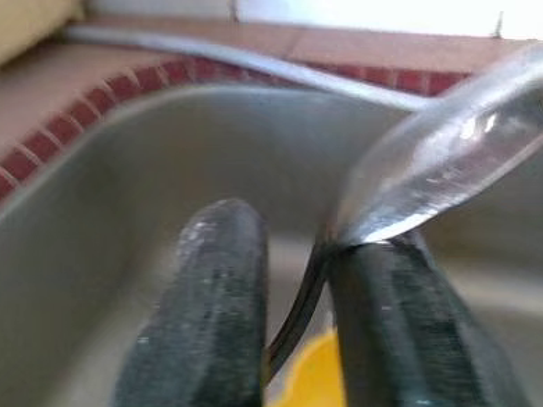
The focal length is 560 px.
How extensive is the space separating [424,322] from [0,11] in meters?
0.342

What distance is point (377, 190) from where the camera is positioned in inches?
3.25

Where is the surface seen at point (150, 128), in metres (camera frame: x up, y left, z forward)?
(0.049, 0.079, 0.356)

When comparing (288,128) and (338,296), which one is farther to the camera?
(288,128)

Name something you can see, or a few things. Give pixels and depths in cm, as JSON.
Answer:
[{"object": "metal spoon", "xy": [458, 146], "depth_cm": 8.3}]

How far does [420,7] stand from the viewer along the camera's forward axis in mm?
385

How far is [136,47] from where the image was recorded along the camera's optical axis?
385 mm

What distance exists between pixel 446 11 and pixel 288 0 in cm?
11.1

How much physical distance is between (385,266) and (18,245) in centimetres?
25.2

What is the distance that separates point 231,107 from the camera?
358 millimetres

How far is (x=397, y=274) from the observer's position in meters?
0.074

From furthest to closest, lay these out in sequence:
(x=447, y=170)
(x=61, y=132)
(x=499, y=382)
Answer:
(x=61, y=132)
(x=447, y=170)
(x=499, y=382)

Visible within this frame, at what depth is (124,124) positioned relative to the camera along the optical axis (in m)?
0.346

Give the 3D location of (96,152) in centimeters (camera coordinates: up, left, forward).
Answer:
(3.2, 10.6, 33.2)

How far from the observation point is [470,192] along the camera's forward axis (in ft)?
0.276

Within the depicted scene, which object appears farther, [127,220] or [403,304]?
[127,220]

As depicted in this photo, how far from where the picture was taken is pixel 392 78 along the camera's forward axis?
344 millimetres
